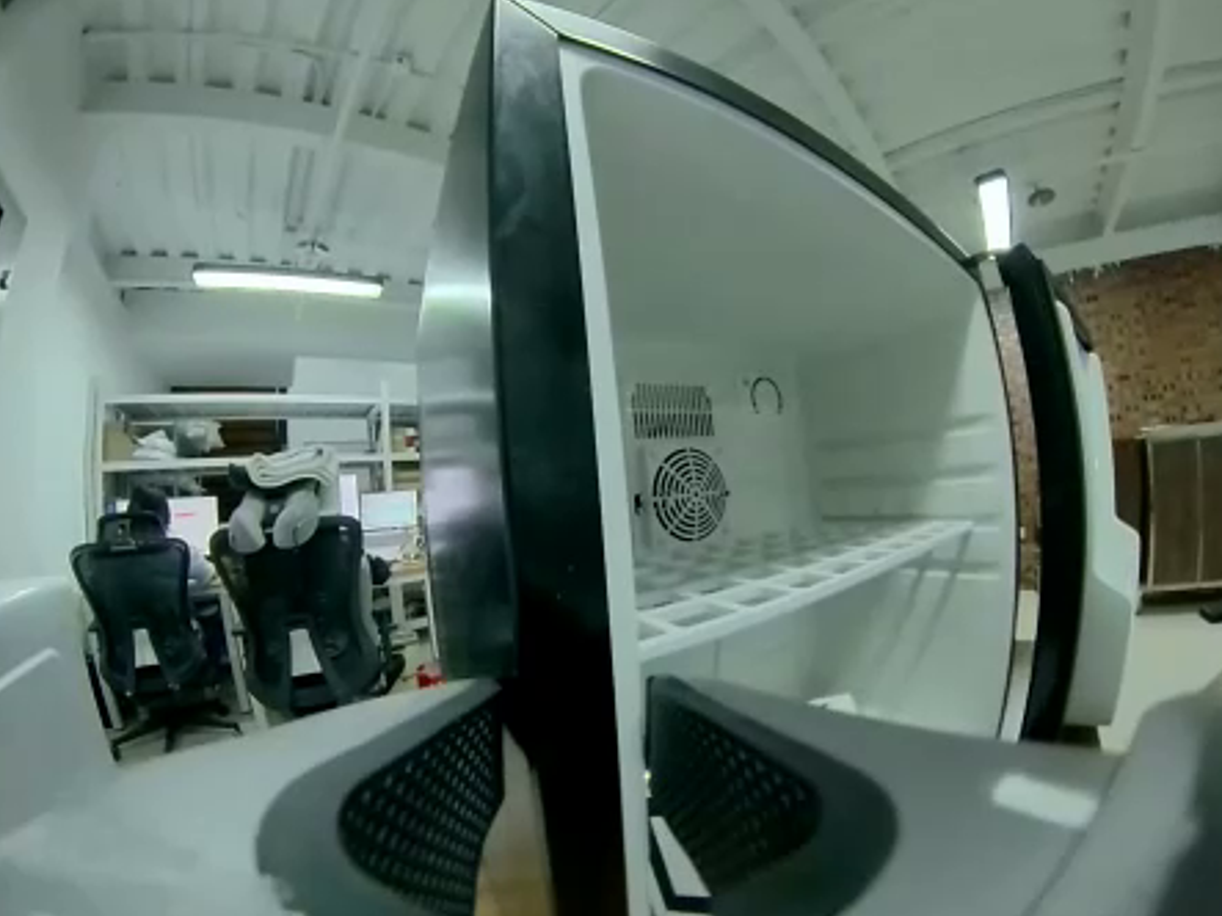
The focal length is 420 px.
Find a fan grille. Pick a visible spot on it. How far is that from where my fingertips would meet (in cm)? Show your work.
Where the fingertips would meet: at (602, 662), depth: about 11.0 cm
Fan grille: at (688, 495), depth: about 34.5 cm
Forward = object depth - fingertip depth = 34.5 - 11.0 = 23.5 cm
Right of the fingertips: about 8.8 cm
Down from the fingertips: about -3.2 cm
Straight-line distance = sqrt(forward^2 + right^2 + down^2) = sqrt(23.5^2 + 8.8^2 + (-3.2)^2) = 25.3 cm
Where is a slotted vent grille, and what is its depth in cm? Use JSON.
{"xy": [663, 412], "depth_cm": 35.6}
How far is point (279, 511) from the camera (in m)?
1.135
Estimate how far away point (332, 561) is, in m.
1.280
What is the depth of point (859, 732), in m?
0.064
